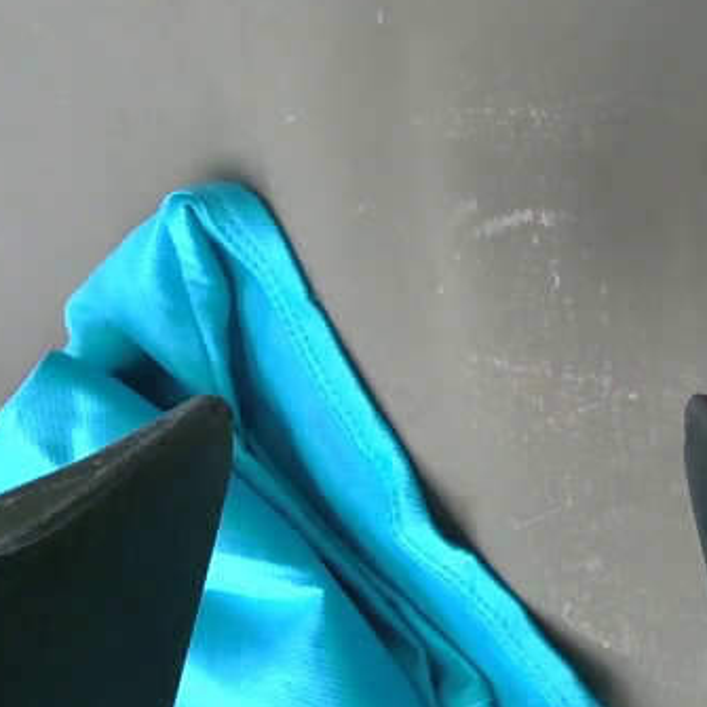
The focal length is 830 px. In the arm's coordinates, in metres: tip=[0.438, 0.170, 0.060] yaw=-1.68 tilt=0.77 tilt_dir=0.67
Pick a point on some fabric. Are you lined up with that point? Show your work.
Fabric: at (366, 663)
Where the gripper would land if lowered straight down: (564, 339)
Offset right in the picture ≈ -0.044 m
Offset up in the picture ≈ -0.097 m
Picture right, in the arm's axes = (cos(yaw), sin(yaw)) = (cos(-1.68), sin(-1.68)) = (-0.109, -0.994)
Picture up, in the arm's axes = (-sin(yaw), cos(yaw)) = (0.994, -0.109)
Move = offset right × picture right + offset up × picture up = -0.044 × (-0.109, -0.994) + (-0.097) × (0.994, -0.109) = (-0.092, 0.054) m
New position = tip + move = (0.438, 0.170) + (-0.092, 0.054) = (0.346, 0.224) m
Distance to move = √((-0.092)² + 0.054²) = 0.107 m
Lined up (within 0.02 m)? 0.107 ≥ 0.02, so no
